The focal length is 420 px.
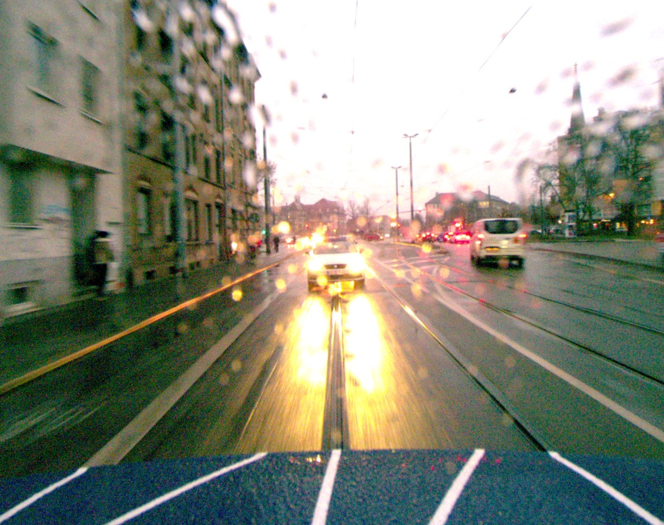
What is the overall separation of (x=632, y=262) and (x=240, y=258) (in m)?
22.1

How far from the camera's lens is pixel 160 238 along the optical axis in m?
16.3

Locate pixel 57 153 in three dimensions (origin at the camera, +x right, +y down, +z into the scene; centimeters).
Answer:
(-613, -244, 941)

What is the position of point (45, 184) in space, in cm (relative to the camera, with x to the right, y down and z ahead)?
(-670, -185, 993)

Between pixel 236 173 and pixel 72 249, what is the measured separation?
57.7ft

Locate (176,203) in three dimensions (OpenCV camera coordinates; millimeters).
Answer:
(-5853, -2248, 15932)

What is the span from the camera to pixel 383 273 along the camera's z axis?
651 inches

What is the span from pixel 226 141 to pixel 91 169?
51.6 ft

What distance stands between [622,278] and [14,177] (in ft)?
52.0

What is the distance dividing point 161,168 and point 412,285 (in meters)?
10.7

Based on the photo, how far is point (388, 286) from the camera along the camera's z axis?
41.9 feet

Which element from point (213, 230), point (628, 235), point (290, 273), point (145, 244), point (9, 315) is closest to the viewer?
point (9, 315)

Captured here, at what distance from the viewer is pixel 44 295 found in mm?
9896

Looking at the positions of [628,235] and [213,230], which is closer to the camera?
[213,230]

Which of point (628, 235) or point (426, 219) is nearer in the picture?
point (426, 219)

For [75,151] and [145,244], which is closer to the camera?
[75,151]

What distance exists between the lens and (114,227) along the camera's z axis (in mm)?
13203

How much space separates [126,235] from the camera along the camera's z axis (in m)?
13.5

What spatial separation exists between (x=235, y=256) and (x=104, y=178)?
1572 cm

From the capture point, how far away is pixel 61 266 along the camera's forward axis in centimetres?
1048

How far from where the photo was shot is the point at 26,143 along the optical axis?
27.8ft

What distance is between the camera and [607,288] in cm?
1047

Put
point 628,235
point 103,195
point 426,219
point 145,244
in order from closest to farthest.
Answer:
1. point 103,195
2. point 145,244
3. point 426,219
4. point 628,235
